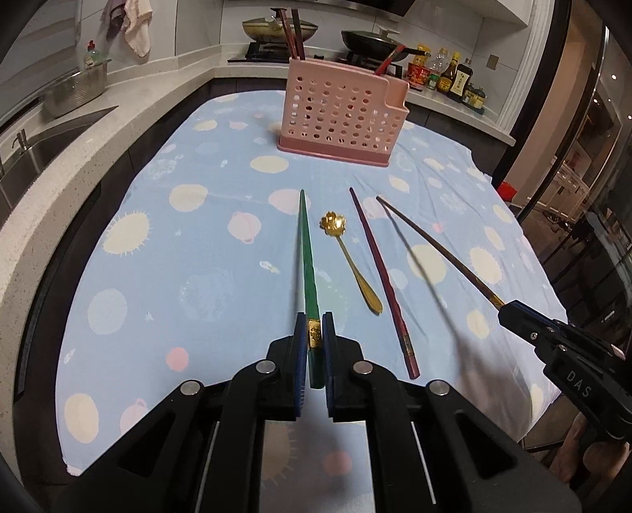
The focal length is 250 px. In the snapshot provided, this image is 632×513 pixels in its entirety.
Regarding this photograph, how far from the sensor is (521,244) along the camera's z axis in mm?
340

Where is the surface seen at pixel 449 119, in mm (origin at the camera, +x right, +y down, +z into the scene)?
(539, -553, 780)

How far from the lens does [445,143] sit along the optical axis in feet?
1.786

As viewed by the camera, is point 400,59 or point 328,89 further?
point 400,59

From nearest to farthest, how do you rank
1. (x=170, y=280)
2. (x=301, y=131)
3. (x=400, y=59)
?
(x=170, y=280) < (x=301, y=131) < (x=400, y=59)

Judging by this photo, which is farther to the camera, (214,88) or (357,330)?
(214,88)

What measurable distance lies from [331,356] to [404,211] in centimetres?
26.7

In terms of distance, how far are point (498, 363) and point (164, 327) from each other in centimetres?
32.0

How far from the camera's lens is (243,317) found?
0.613 ft

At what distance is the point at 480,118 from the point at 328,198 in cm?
106.4

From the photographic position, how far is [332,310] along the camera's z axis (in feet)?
0.672

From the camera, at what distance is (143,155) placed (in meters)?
0.350

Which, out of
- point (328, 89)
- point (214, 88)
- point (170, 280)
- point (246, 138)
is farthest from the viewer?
point (214, 88)

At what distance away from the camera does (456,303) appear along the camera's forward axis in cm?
23.3

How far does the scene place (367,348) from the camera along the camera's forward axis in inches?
7.39

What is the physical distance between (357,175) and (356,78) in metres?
0.144

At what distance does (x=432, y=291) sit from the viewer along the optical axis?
0.236 meters

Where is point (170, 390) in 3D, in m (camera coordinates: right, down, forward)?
(-0.105, 0.098, 0.137)

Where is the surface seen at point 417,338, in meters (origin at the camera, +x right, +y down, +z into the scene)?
(0.091, 0.074, 0.200)

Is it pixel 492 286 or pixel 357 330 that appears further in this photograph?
pixel 492 286

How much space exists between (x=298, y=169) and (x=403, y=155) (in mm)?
231

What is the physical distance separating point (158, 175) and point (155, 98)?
0.777 ft

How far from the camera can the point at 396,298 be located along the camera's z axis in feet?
0.732
